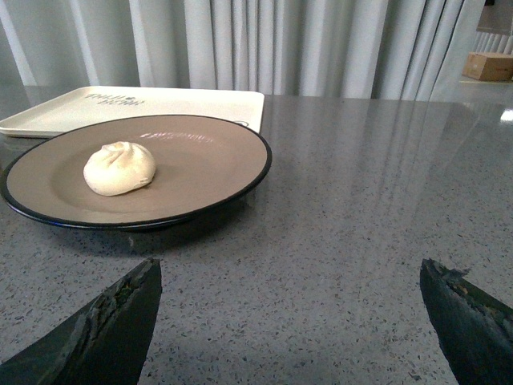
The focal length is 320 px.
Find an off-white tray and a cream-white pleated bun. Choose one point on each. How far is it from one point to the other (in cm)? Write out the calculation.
Off-white tray: pixel (86, 106), depth ≈ 59.9 cm
Cream-white pleated bun: pixel (122, 168), depth ≈ 26.2 cm
Difference in the image plane ≈ 25.8 cm
Depth difference = 59.9 - 26.2 = 33.7 cm
Straight-line distance = √(difference in the image plane² + depth difference²) = √(25.8² + 33.7²) = 42.4 cm
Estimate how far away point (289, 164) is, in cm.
39.5
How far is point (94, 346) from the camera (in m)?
0.066
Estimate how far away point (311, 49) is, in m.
0.659
